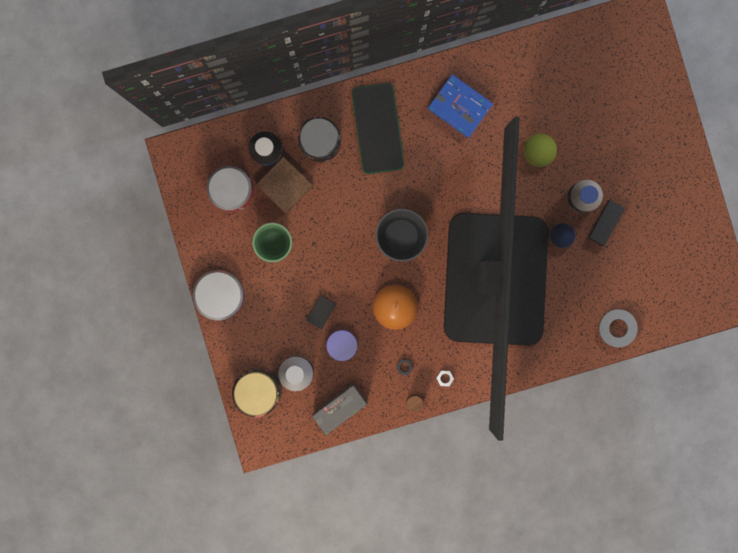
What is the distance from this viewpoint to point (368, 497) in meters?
5.24

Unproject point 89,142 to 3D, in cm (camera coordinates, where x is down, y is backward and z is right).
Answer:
(-26.8, -523.7, -55.7)

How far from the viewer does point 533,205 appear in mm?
4467

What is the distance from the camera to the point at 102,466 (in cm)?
523.5

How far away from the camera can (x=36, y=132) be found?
5237 mm

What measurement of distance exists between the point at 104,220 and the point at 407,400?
1.07m

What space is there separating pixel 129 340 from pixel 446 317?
3.251 feet

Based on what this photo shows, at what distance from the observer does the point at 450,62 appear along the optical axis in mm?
4468

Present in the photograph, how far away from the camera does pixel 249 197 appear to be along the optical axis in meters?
4.38

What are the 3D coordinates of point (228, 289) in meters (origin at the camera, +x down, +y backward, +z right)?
(0.023, -4.432, -0.237)

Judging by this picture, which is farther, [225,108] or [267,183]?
[225,108]

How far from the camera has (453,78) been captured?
14.568 ft

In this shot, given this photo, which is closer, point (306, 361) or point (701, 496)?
point (306, 361)

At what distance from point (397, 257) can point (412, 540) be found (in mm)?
1006

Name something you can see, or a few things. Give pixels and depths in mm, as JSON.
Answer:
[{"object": "box", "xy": [285, 185], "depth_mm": 4430}]

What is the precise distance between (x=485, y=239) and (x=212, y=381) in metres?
0.97

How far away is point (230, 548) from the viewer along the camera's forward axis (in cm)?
523.5
